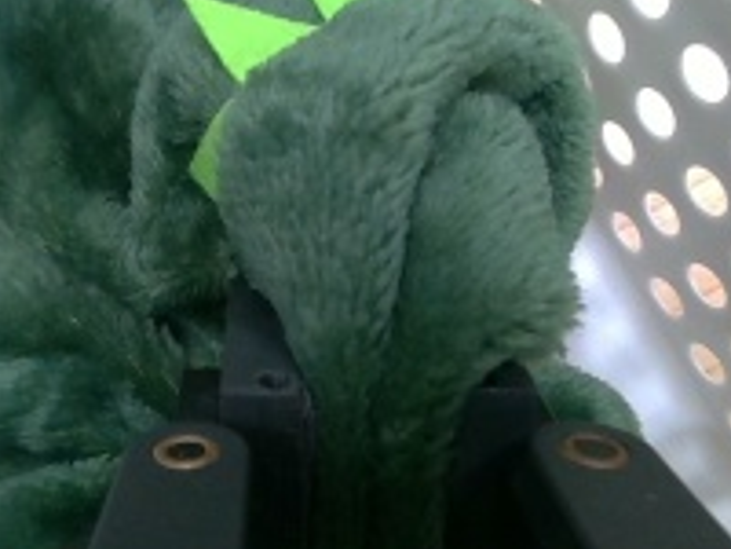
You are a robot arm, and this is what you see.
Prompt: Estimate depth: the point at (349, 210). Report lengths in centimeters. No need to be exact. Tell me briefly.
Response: Approximately 8cm.

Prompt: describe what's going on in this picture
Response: two black gripper jaws are closed around a fold of soft, furry material, with more of the same material bunched up on the left. a few bright pointed pieces stick out near the top, and a panel full of holes runs down the right side.

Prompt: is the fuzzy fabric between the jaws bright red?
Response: no, the fuzzy fabric between the jaws is dark green.

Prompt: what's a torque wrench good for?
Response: it lets you tighten a bolt or nut to a specific torque so it isn't too loose or too tight.

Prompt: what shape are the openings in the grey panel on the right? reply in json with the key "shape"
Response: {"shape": "round"}

